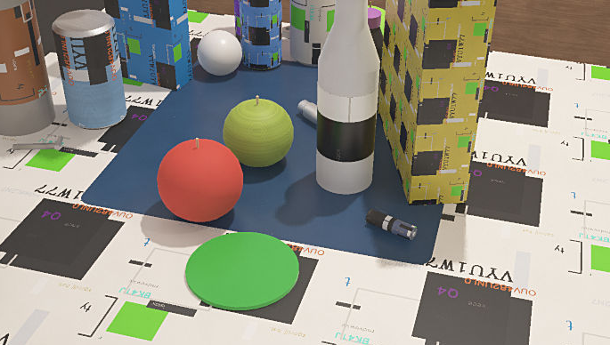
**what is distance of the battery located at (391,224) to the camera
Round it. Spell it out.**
seventy-eight centimetres

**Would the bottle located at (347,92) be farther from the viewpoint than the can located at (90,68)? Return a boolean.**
false

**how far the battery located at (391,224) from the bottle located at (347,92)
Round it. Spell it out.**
thirteen centimetres

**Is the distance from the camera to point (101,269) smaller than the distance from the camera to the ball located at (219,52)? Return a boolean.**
true

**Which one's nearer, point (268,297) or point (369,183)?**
point (268,297)

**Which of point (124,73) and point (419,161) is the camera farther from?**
point (124,73)

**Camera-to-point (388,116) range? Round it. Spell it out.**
ninety-one centimetres

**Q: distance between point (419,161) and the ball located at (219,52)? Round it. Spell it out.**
thirty-four centimetres

